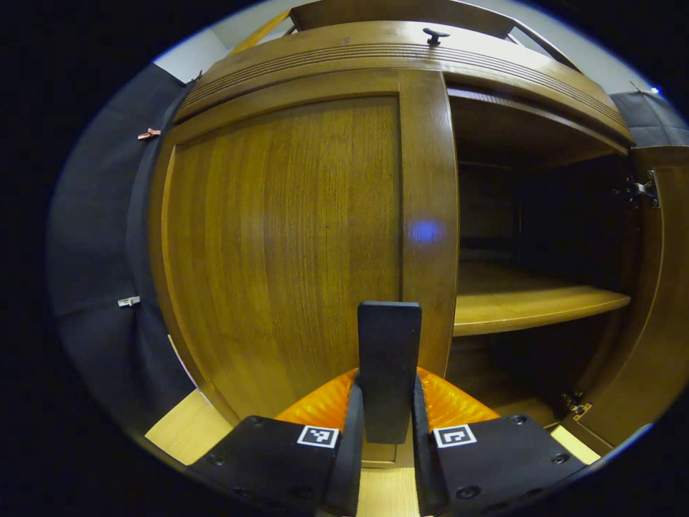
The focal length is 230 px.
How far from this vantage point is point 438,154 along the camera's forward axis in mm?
115

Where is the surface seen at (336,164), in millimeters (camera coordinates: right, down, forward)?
(-7, -67, 135)

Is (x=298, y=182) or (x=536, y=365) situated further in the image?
(x=536, y=365)

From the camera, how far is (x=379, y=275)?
14.0cm

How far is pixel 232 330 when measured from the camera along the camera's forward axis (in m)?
0.17

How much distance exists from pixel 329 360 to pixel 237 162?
182 mm

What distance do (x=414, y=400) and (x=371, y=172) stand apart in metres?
0.15

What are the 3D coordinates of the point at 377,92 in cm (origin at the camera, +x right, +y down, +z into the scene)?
(1.5, -12.8, 11.6)

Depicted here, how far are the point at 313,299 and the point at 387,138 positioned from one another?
12.8 cm

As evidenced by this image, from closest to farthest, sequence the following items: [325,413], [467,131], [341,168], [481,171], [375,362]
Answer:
[325,413] < [375,362] < [341,168] < [467,131] < [481,171]

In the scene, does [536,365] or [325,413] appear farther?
[536,365]

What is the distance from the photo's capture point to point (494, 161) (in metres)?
0.36

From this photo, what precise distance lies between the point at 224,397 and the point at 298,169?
28.4 cm

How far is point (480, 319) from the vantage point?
0.522 ft

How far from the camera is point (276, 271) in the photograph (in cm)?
15.4

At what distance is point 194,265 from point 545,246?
0.52m

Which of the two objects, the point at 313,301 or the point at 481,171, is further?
the point at 481,171

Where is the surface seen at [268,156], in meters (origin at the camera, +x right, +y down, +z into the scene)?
(-0.057, -0.081, 0.142)

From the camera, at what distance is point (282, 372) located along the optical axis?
16.9cm

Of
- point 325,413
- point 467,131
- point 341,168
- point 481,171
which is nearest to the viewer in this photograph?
point 325,413

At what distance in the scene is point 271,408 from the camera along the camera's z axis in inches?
7.26

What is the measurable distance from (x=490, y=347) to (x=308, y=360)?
554 mm

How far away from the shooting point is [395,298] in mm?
140
